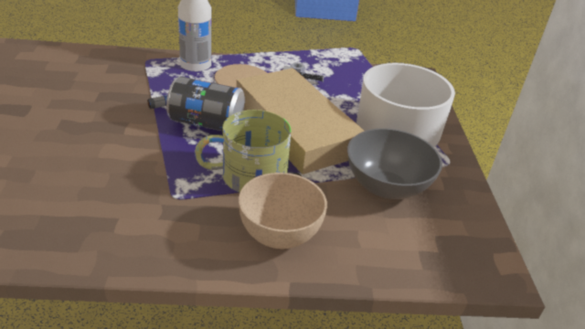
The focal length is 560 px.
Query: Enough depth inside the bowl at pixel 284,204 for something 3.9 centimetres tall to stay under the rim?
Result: yes
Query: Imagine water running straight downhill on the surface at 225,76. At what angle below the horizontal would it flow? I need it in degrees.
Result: 0°
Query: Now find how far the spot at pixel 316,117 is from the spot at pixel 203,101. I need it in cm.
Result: 18.2 centimetres
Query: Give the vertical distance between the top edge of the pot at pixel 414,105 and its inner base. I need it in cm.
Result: 8.0 centimetres
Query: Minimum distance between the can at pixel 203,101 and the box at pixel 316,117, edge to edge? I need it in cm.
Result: 1.3 centimetres
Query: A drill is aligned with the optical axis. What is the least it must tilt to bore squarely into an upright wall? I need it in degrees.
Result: 38°
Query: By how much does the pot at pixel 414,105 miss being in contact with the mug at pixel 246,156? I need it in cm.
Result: 16.7 centimetres
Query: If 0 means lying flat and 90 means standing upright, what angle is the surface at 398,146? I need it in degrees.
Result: 64°
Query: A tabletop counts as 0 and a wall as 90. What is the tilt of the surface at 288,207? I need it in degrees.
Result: 49°
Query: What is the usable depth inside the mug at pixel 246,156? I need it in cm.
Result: 7.8 centimetres
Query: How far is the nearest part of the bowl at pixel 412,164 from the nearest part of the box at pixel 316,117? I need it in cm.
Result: 0.7 centimetres
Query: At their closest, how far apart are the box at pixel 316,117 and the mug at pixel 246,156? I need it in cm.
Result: 1.8 centimetres
